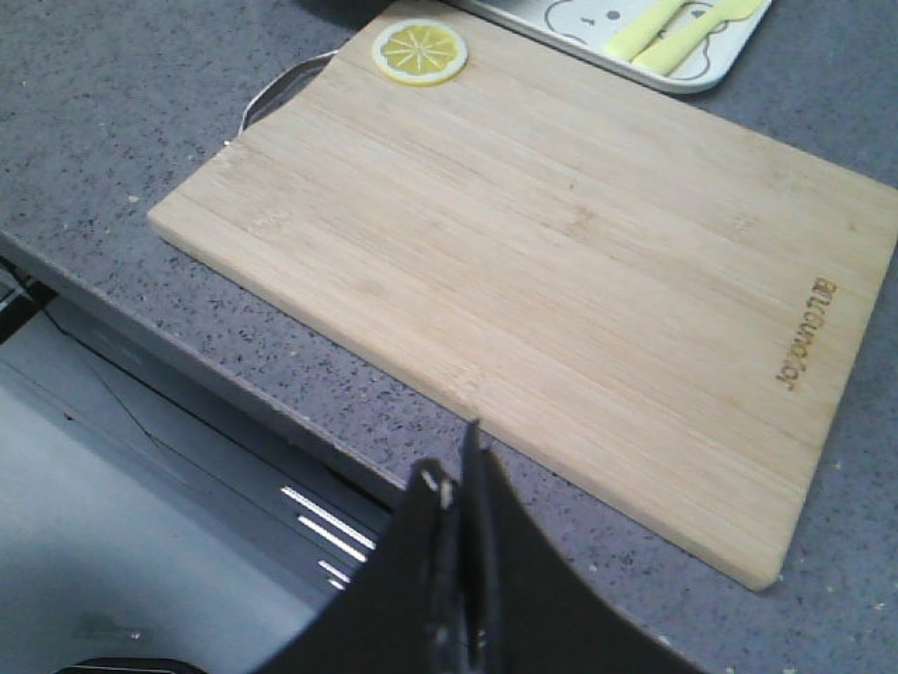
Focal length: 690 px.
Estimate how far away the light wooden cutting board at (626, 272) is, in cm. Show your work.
Real size: about 32.1 cm
Endpoints: (310, 85), (839, 398)
Size in the image = sqrt((839 - 310)^2 + (398 - 85)^2) = 615 px
Distance from the camera = focal length * real size / size in the image = 690 * 32.1 / 615 = 36.0 cm
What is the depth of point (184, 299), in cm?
34.3
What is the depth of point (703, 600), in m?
0.280
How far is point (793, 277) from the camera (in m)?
0.345
